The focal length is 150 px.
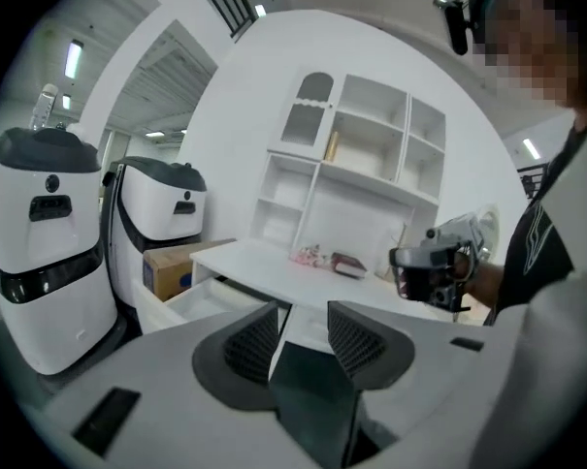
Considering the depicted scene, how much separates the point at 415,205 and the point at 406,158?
0.341 m

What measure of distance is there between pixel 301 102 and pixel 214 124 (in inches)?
34.00

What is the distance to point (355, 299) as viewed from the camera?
0.459 meters

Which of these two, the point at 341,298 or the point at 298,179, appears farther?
the point at 298,179

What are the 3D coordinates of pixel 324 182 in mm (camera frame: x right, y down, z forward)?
(204, -345, 923)

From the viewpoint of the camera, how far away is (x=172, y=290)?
49.1 cm

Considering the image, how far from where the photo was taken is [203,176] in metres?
1.094

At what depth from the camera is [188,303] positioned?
1.442 ft

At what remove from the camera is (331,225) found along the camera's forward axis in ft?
3.091

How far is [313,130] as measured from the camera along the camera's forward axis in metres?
0.652

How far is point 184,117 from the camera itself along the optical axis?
2.414m

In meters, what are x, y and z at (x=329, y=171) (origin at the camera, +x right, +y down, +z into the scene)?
(0.203, -0.359, 0.781)

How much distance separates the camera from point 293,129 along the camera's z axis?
67.1 cm

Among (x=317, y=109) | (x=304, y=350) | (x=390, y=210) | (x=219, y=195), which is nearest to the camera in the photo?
(x=304, y=350)

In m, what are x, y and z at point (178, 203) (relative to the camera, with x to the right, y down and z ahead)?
(-0.629, -0.170, 0.676)

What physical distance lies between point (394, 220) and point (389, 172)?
330mm

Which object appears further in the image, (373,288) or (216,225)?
(216,225)

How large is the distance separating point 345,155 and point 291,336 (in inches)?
40.53

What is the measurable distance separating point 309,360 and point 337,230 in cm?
74.4

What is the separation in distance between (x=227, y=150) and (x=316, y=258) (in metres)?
1.070

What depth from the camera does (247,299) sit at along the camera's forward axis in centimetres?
46.6

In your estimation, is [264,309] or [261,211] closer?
[264,309]

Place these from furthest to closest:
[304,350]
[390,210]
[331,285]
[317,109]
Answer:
[390,210] > [317,109] > [331,285] > [304,350]
